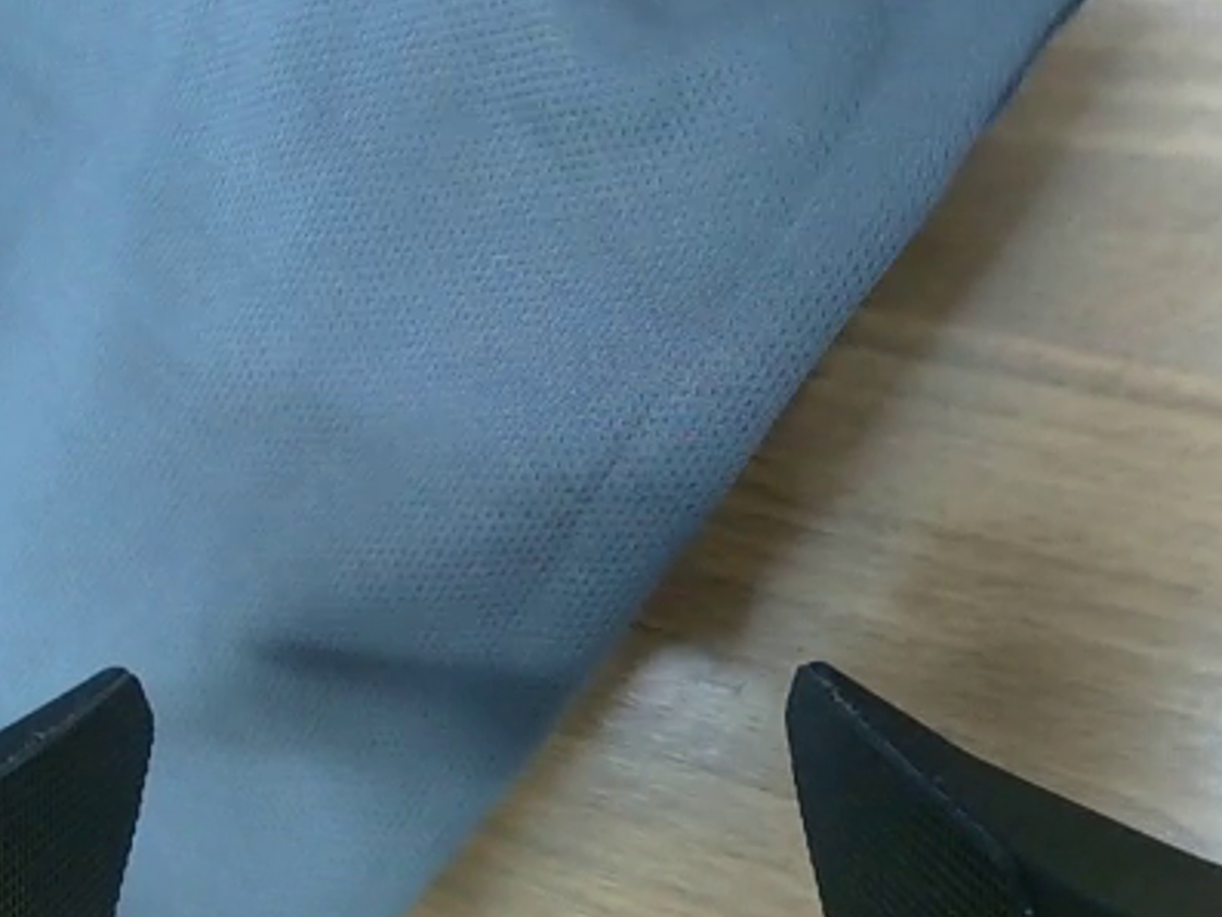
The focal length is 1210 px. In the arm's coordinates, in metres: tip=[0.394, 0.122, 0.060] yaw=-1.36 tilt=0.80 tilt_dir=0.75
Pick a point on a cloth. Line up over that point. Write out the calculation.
Cloth: at (238, 244)
Where the gripper would land: (497, 673)
Gap right in the picture ≈ -0.041 m
Gap up in the picture ≈ 0.055 m
Picture right, in the arm's axes = (cos(yaw), sin(yaw)) = (cos(-1.36), sin(-1.36)) = (0.209, -0.978)
Picture up, in the arm's axes = (-sin(yaw), cos(yaw)) = (0.978, 0.209)
Move = gap right × picture right + gap up × picture up = -0.041 × (0.209, -0.978) + 0.055 × (0.978, 0.209) = (0.045, 0.052) m
Goal = tip + move = (0.394, 0.122) + (0.045, 0.052) = (0.439, 0.174) m
Distance to move = √(0.045² + 0.052²) = 0.069 m
Lined up before the move (within 0.02 m)? 0.069 ≥ 0.02, so no
